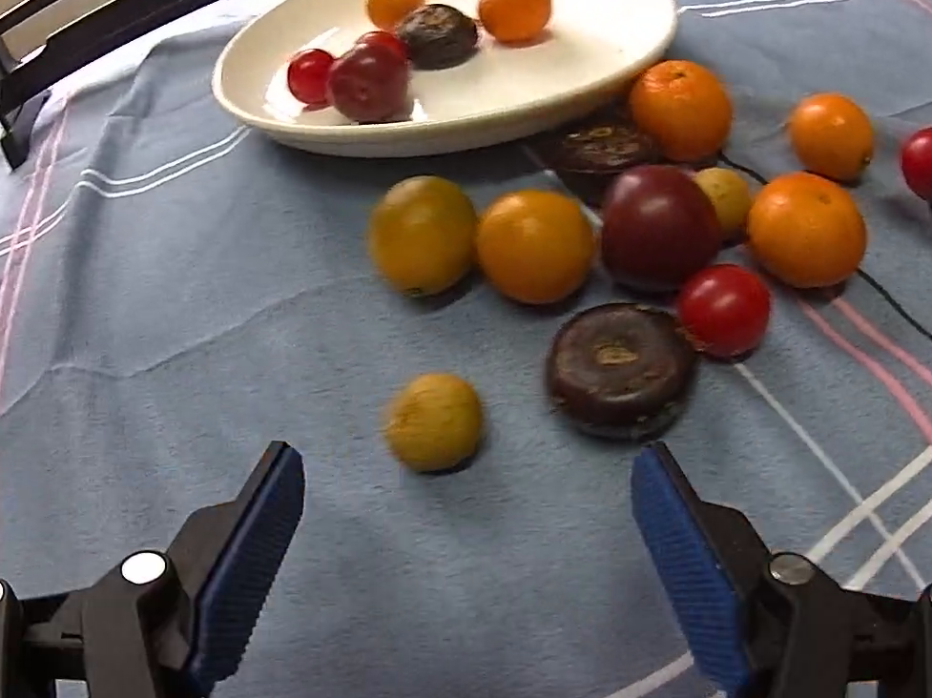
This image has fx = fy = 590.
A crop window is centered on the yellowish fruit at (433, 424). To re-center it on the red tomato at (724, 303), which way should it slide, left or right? Right
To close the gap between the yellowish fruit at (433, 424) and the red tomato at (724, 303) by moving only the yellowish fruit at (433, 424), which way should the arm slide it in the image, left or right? Right
